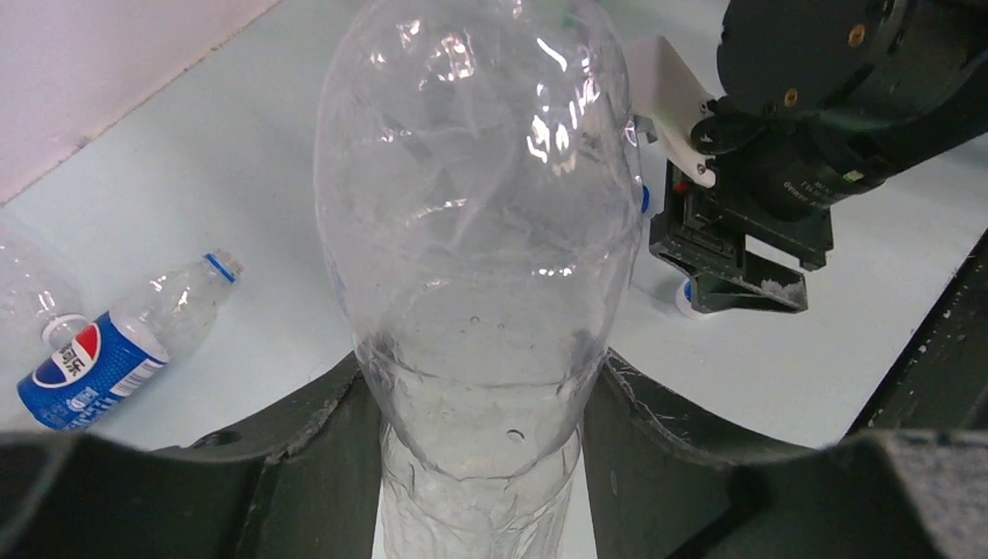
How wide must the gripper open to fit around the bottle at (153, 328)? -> 5.9 cm
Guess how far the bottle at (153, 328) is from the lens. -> 37.9 cm
